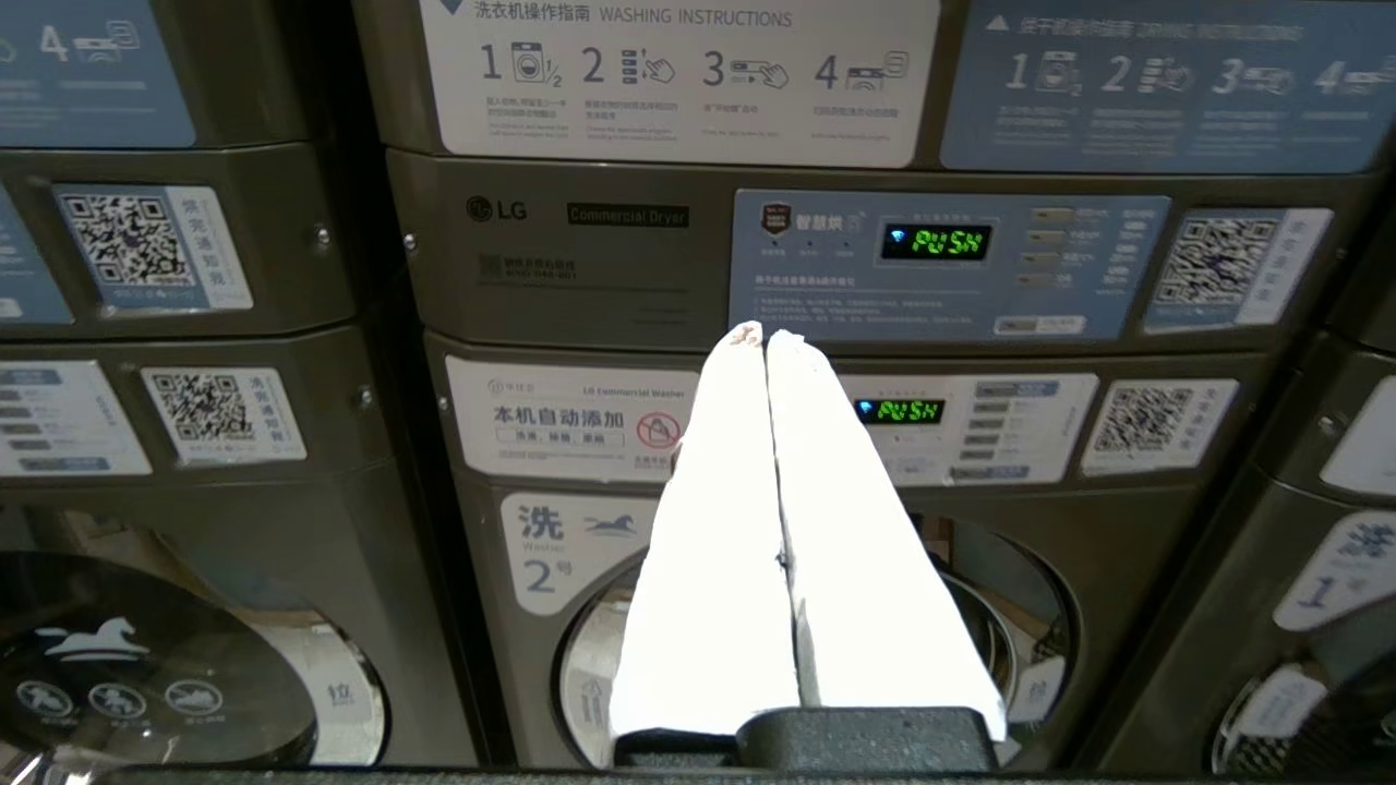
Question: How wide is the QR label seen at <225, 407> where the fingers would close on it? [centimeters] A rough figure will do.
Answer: I'd estimate 10 centimeters.

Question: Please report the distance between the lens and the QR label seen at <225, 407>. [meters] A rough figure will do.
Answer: It's roughly 0.54 meters from the lens.

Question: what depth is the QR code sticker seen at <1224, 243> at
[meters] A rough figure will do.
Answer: 0.49 meters.

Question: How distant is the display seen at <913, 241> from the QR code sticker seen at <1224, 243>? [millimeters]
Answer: I get 215 millimeters.

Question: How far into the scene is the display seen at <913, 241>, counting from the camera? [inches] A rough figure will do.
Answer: Looks like 19 inches.

